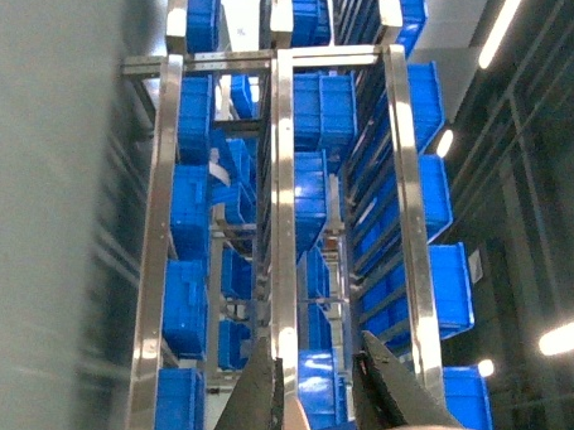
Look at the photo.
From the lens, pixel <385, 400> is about 8.4 centimeters away.
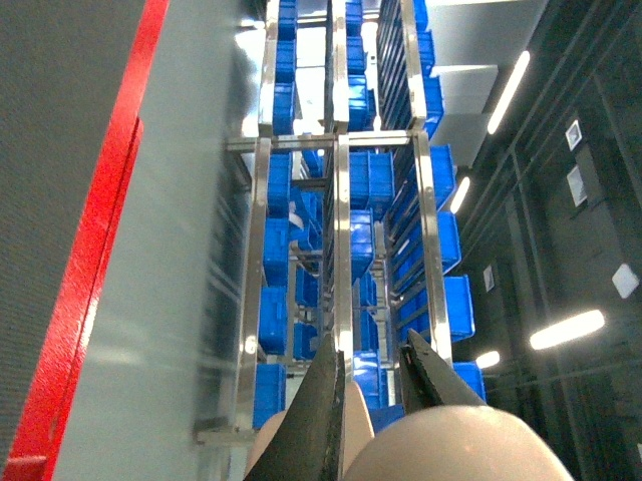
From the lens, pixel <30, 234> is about 18.8 centimeters away.
